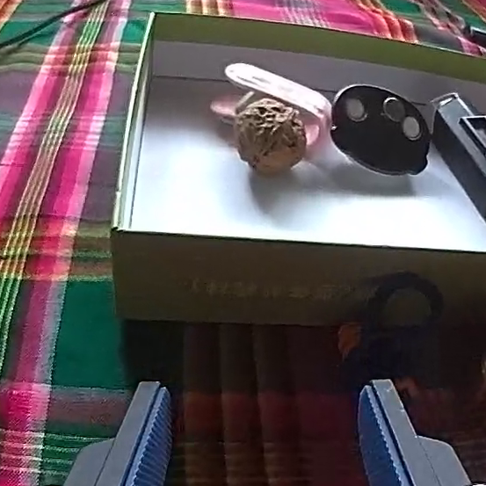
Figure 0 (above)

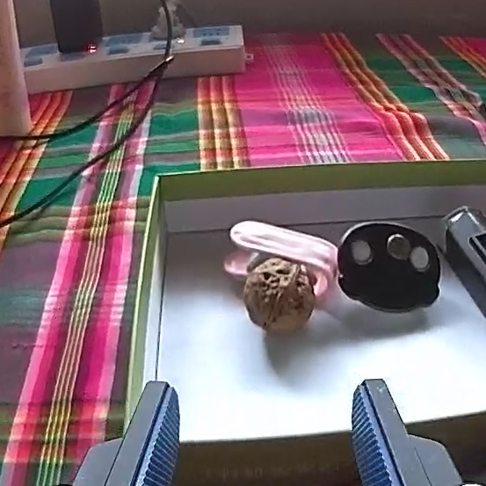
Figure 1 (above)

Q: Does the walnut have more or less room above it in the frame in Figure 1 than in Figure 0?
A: more
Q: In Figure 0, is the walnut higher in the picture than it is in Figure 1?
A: yes
